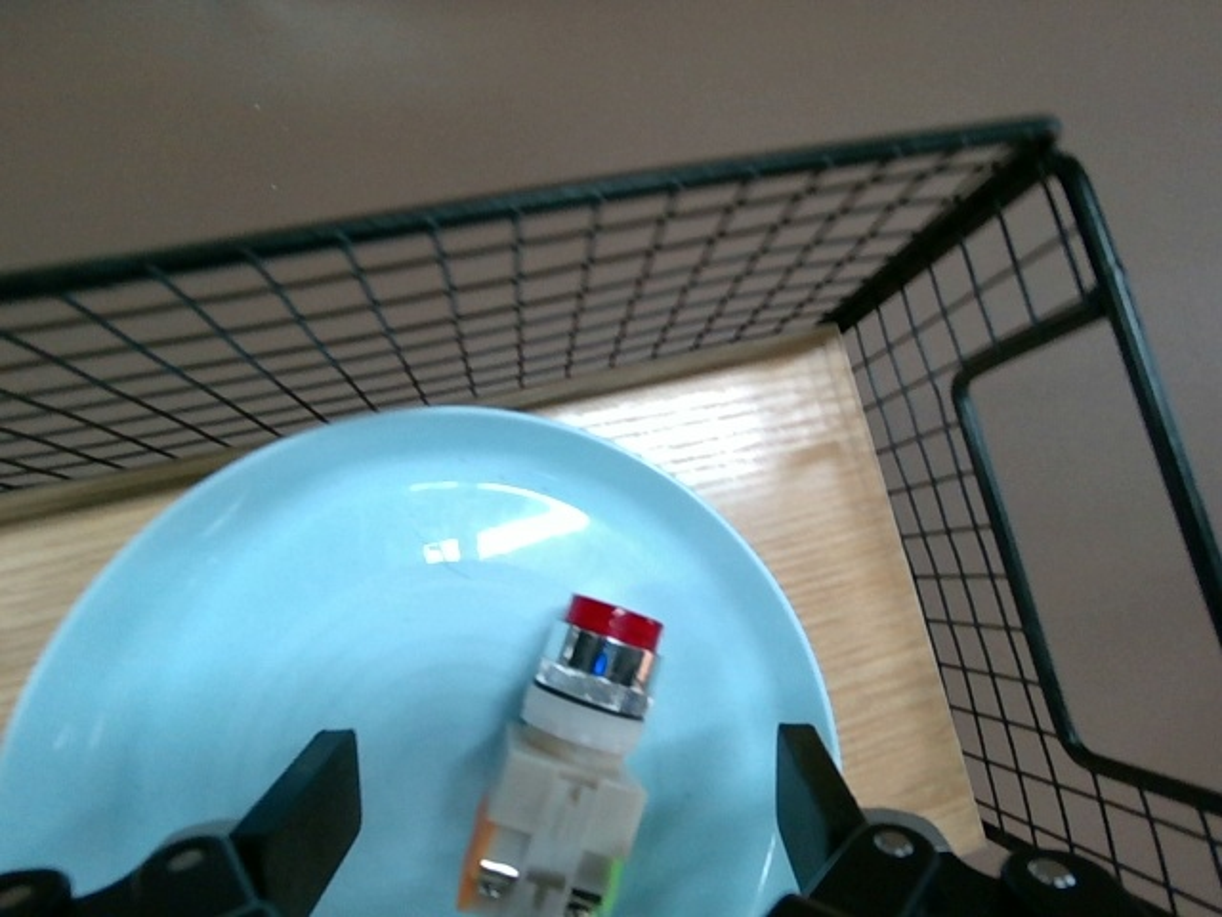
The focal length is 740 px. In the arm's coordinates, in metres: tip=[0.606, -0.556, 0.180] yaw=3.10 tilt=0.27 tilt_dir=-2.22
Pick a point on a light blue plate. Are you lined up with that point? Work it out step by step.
Light blue plate: pixel (247, 629)
Spot straight below the gripper: (561, 724)
Error right in the picture ≈ -0.082 m
Error up in the picture ≈ 0.025 m
Picture right, in the arm's axes = (cos(yaw), sin(yaw)) = (cos(3.10), sin(3.10)) = (-0.999, 0.042)
Picture up, in the arm's axes = (-sin(yaw), cos(yaw)) = (-0.042, -0.999)
Move = error right · picture right + error up · picture up = -0.082 · (-0.999, 0.042) + 0.025 · (-0.042, -0.999) = (0.081, -0.028) m
Target = tip + move = (0.606, -0.556) + (0.081, -0.028) = (0.687, -0.584) m
Length of the move = √(0.081² + (-0.028)²) = 0.086 m
Lined up (within 0.02 m)? 0.086 ≥ 0.02, so no
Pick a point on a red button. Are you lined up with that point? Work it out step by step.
Red button: pixel (568, 782)
Spot straight below the gripper: (561, 724)
Error right in the picture ≈ 0.002 m
Error up in the picture ≈ -0.013 m
Picture right, in the arm's axes = (cos(yaw), sin(yaw)) = (cos(3.10), sin(3.10)) = (-0.999, 0.042)
Picture up, in the arm's axes = (-sin(yaw), cos(yaw)) = (-0.042, -0.999)
Move = error right · picture right + error up · picture up = 0.002 · (-0.999, 0.042) + (-0.013) · (-0.042, -0.999) = (-0.001, 0.013) m
Target = tip + move = (0.606, -0.556) + (-0.001, 0.013) = (0.605, -0.543) m
Length of the move = √((-0.001)² + 0.013²) = 0.013 m
Lined up (within 0.02 m)? 0.013 < 0.02, so yes
